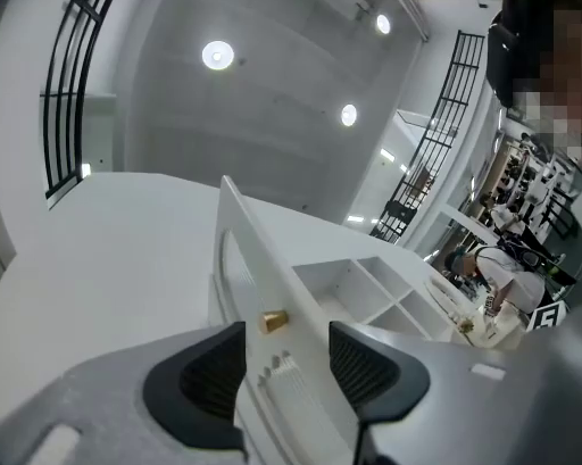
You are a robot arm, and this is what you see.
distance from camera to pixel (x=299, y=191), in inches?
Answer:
Roughly 224.4 in.
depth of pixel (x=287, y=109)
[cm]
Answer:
Maybe 408.1 cm.
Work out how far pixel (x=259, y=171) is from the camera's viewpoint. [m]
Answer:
4.800 m or so.
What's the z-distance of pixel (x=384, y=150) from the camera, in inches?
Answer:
It's about 198.7 in away.
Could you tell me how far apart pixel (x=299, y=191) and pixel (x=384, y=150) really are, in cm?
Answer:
Somewhere around 321.3 cm.
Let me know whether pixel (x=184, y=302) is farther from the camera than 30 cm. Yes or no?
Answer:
yes
